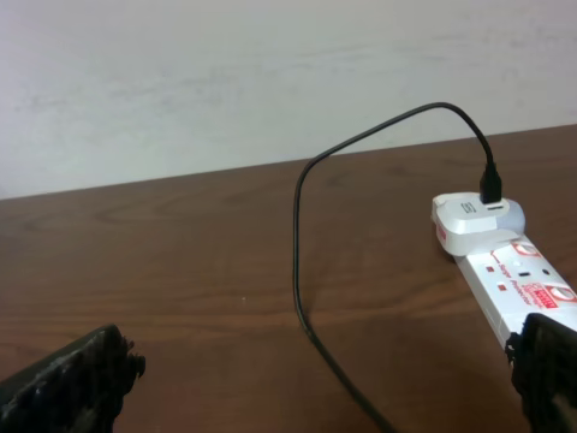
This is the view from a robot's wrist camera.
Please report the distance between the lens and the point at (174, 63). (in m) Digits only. 0.556
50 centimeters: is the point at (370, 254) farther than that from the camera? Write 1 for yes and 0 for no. 0
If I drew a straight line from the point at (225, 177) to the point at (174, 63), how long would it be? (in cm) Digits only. 17.5
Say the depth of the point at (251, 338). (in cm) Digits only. 32.1
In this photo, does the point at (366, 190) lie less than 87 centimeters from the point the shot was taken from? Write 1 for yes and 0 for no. 1
